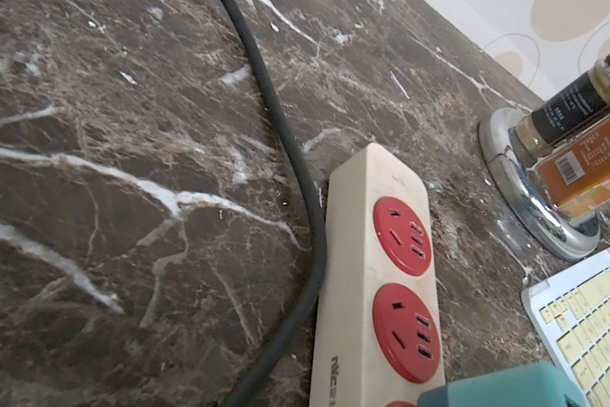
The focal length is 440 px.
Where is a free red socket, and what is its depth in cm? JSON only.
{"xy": [398, 227], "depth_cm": 20.0}
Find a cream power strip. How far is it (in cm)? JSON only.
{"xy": [377, 348], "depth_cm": 15.7}
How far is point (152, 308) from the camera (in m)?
0.150
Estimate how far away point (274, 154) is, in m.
0.224
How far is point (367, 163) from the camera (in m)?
0.213
